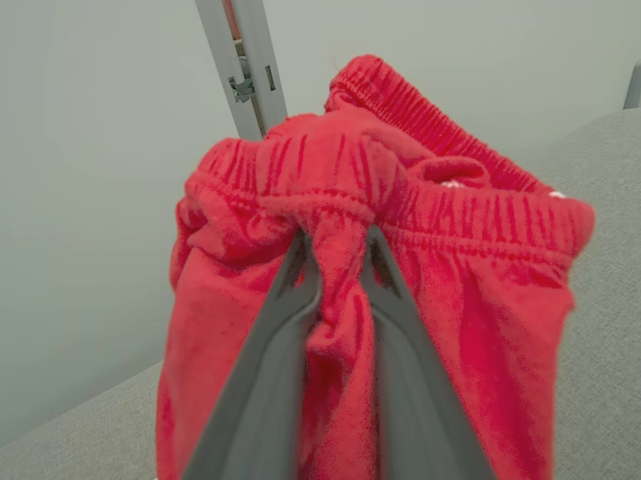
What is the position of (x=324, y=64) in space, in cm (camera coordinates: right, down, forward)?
(0.6, -25.7, 59.3)

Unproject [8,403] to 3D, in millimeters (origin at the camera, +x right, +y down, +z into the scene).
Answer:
(-460, 242, 617)

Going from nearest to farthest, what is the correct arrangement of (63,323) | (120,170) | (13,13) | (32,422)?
(13,13)
(120,170)
(63,323)
(32,422)

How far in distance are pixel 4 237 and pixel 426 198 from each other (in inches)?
22.27

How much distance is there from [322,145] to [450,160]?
0.046 metres

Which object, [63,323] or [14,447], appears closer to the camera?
[14,447]

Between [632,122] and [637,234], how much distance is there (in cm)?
27.3

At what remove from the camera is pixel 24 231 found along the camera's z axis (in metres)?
0.505

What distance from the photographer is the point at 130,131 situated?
0.507 metres

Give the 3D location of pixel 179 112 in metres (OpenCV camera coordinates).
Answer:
(-0.180, -0.164, 0.525)

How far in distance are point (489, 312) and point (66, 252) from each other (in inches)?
22.87

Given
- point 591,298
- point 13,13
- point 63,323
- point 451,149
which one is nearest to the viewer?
point 451,149

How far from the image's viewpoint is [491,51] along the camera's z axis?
0.737 metres

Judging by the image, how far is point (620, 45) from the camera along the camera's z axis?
914mm

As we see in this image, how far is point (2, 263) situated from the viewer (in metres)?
0.513

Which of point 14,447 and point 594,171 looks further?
point 594,171

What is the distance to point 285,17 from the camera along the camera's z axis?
0.532 metres

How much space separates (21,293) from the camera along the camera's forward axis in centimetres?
54.5

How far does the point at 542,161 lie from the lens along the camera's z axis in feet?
1.718

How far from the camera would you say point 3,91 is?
42.3 cm

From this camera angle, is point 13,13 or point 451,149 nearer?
point 451,149

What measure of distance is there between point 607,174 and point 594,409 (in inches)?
12.03

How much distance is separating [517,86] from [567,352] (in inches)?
26.79
